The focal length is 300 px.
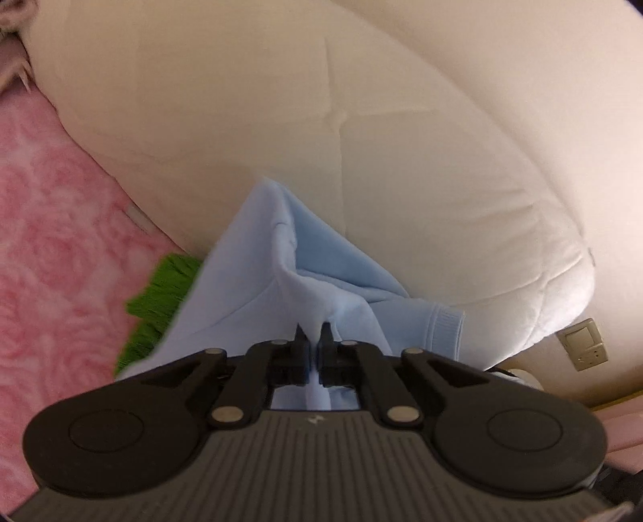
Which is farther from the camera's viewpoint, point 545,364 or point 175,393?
point 545,364

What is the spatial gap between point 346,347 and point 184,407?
0.204 feet

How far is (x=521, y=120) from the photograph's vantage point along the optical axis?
0.832 ft

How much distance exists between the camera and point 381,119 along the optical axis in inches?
8.45

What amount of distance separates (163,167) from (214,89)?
9.9 cm

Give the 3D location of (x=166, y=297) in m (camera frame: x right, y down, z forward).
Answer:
(-0.128, 0.033, 0.236)

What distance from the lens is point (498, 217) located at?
0.221 meters

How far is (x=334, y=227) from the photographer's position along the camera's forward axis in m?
0.236

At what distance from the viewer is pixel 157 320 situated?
0.756ft

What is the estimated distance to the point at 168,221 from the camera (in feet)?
0.998

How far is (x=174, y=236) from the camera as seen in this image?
12.19 inches

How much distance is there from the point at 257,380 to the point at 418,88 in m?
0.249

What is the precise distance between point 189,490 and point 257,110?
249 mm

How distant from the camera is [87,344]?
231 mm

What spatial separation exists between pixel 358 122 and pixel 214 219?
0.522ft

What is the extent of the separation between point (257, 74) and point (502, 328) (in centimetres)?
31.9

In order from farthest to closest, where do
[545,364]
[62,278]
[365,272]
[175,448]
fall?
[545,364], [62,278], [365,272], [175,448]

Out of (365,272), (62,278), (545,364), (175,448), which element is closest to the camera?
(175,448)

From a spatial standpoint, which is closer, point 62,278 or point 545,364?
point 62,278

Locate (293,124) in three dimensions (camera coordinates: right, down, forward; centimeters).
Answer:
(-1.7, -10.7, 22.3)

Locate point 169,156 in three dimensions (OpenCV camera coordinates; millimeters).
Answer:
(-144, -101, 263)

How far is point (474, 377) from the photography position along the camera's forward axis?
0.075 meters

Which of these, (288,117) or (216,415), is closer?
(216,415)
